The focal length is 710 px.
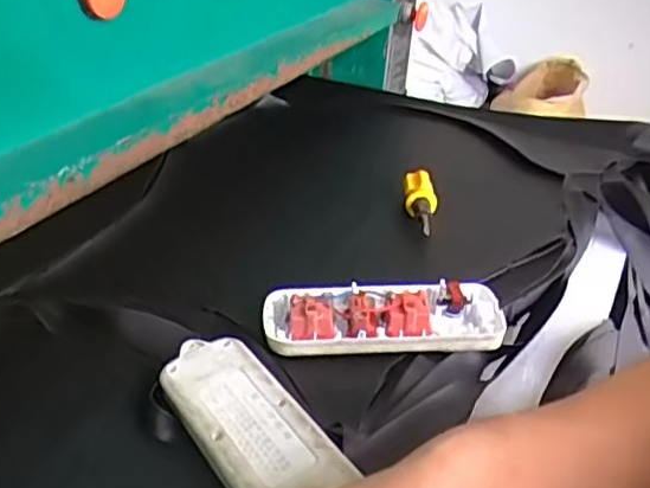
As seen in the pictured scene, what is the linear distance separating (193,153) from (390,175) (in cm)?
24.5

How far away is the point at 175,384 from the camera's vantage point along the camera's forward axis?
0.410 m

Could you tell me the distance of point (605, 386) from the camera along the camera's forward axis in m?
0.316

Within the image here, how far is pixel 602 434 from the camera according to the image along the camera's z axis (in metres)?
0.289

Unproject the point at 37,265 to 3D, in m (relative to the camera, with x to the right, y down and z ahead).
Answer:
(-0.291, 0.022, 0.716)

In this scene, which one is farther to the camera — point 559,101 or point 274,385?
point 559,101

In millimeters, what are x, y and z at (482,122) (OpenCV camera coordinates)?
(180, -139, 813)

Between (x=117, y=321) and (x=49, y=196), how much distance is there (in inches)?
3.60

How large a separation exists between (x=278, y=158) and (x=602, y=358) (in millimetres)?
501

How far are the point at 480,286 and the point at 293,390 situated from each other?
0.534 feet

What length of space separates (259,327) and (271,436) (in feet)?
0.348

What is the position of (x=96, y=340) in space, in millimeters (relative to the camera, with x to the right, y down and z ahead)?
(-151, 64, 465)

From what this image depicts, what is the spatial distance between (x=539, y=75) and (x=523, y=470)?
2.006 meters

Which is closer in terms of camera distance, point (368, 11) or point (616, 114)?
point (368, 11)

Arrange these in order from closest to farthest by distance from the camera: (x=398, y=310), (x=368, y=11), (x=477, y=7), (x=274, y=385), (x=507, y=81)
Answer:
(x=274, y=385) < (x=398, y=310) < (x=368, y=11) < (x=477, y=7) < (x=507, y=81)

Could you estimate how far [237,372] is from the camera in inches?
16.32

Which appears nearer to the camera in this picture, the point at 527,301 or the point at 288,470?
the point at 288,470

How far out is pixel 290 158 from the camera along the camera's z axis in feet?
2.924

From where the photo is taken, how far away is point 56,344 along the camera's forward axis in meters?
0.456

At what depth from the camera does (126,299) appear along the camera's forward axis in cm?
50.8

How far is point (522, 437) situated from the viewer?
0.922 feet

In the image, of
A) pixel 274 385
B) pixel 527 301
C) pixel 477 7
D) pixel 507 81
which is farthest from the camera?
pixel 507 81

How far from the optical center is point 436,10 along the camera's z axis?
5.456ft
